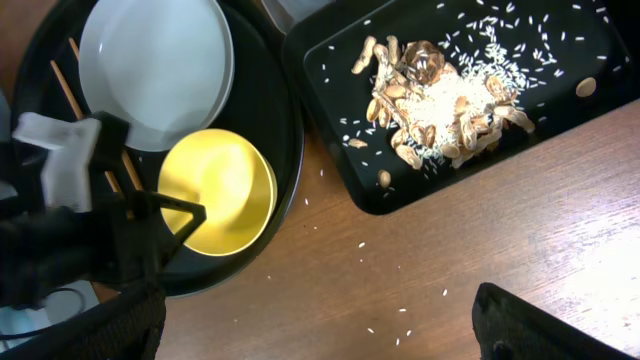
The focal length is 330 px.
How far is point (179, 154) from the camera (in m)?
0.32
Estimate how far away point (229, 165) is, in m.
0.35
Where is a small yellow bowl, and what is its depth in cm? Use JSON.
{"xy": [216, 173], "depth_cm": 34.6}
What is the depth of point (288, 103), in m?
0.33
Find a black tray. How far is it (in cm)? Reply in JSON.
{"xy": [410, 19], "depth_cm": 30.5}
